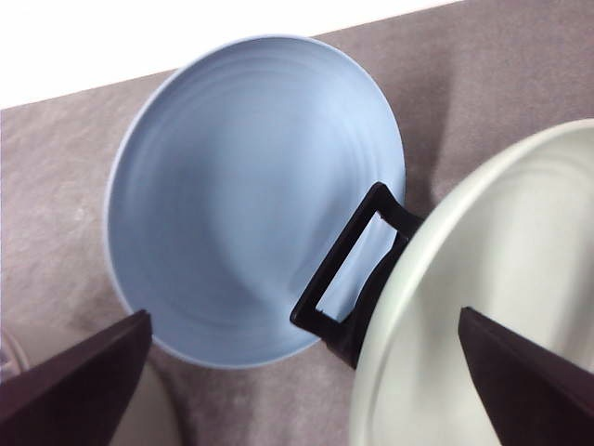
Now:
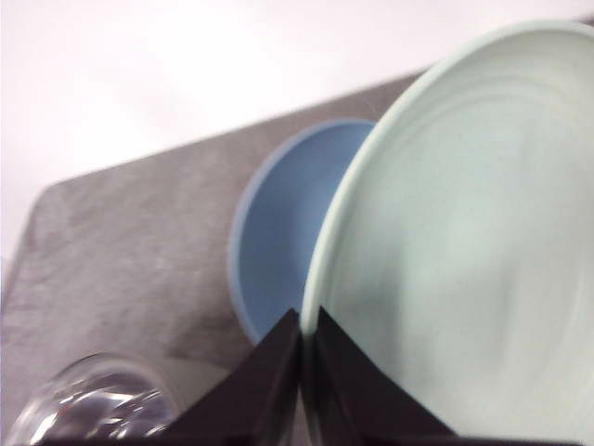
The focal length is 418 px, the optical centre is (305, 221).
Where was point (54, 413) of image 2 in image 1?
out of view
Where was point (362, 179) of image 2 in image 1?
moved
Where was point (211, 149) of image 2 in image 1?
[154, 87]
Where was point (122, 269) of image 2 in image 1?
[37, 218]
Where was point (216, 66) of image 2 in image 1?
out of view
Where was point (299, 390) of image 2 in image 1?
on the gripper
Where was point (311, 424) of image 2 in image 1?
on the gripper
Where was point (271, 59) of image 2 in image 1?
out of view
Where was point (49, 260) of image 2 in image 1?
out of view
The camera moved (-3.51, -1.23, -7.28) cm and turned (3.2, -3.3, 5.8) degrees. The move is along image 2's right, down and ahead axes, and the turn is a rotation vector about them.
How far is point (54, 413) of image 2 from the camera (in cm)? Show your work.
In image 1: out of view, so can't triangulate
Depth by eye: about 38.0 cm
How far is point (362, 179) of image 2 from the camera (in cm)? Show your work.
In image 1: it moved, so can't triangulate
Depth by eye: about 12.1 cm
